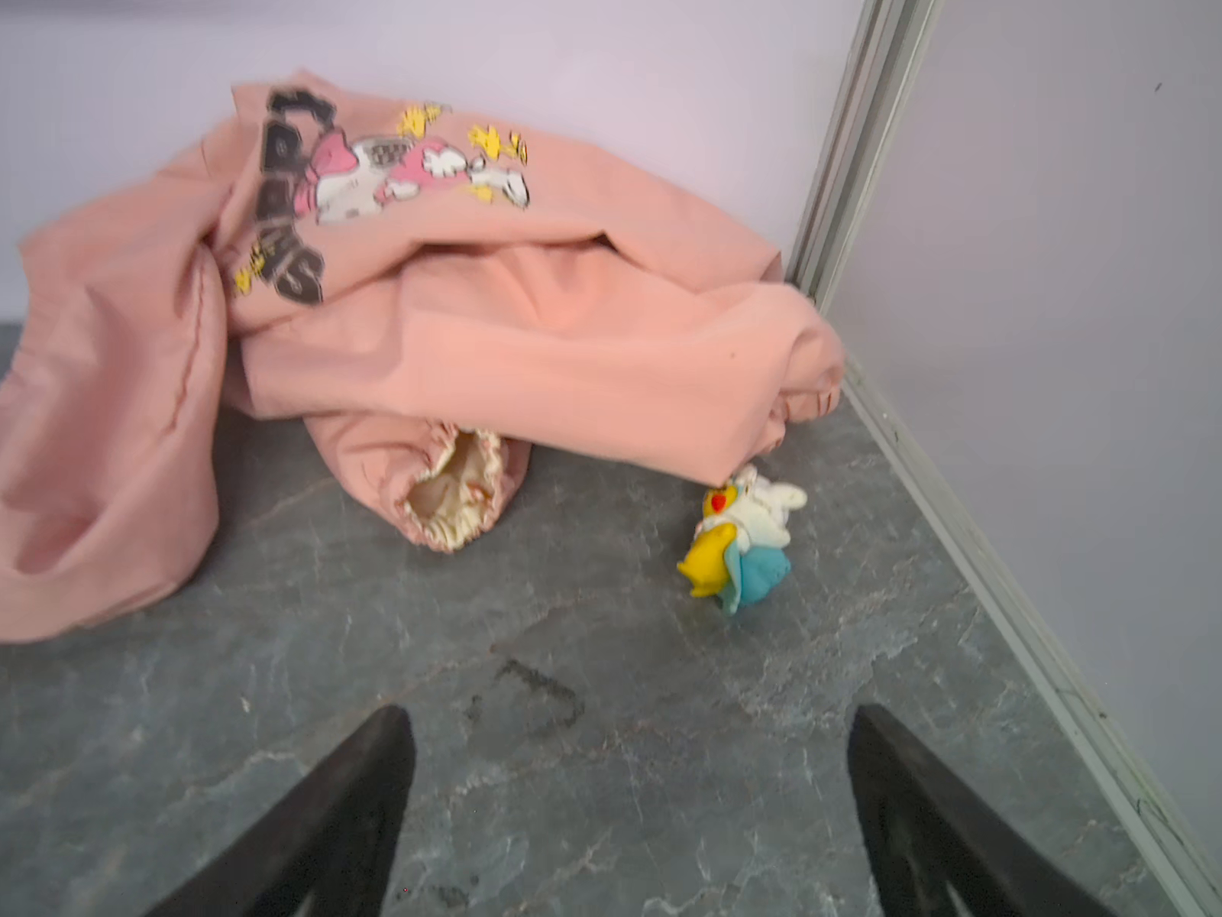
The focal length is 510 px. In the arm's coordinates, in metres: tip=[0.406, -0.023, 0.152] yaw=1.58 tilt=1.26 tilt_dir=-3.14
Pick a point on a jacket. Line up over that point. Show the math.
Jacket: pixel (493, 350)
Going straight down, the gripper lands at: (614, 864)
Error right in the picture ~ -0.062 m
Error up in the picture ~ 0.174 m
Picture right, in the arm's axes = (cos(yaw), sin(yaw)) = (cos(1.58), sin(1.58)) = (-0.009, 1.000)
Picture up, in the arm's axes = (-sin(yaw), cos(yaw)) = (-1.000, -0.009)
Move = error right * picture right + error up * picture up = -0.062 * (-0.009, 1.000) + 0.174 * (-1.000, -0.009) = (-0.173, -0.064) m
Goal = tip + move = (0.406, -0.023) + (-0.173, -0.064) = (0.233, -0.087) m
Distance to move = sqrt((-0.173)**2 + (-0.064)**2) = 0.184 m
Already lined up (within 0.02 m)? 0.184 >= 0.02, so no
